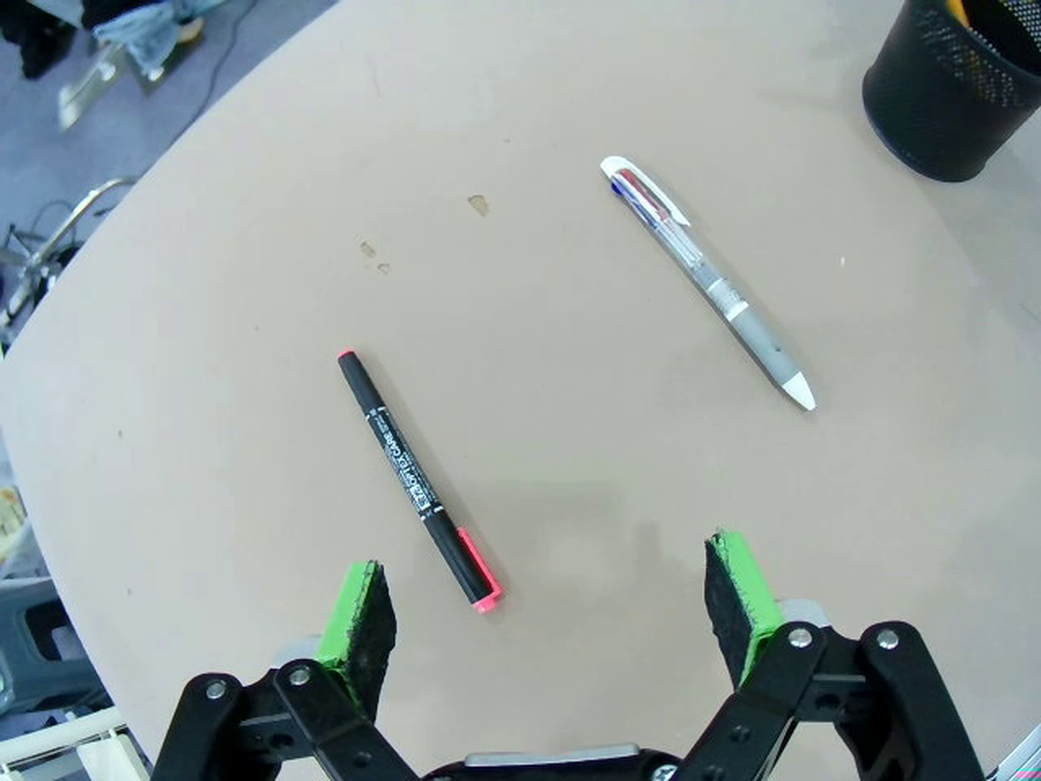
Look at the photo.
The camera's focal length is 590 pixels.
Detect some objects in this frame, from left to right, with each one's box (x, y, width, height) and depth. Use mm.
1. light blue cloth: [93, 0, 130, 73]; 1330 mm
2. black marker pen: [338, 350, 165, 263]; 242 mm
3. gray multicolor ballpoint pen: [600, 156, 217, 254]; 249 mm
4. black mesh pen holder: [862, 0, 179, 182]; 175 mm

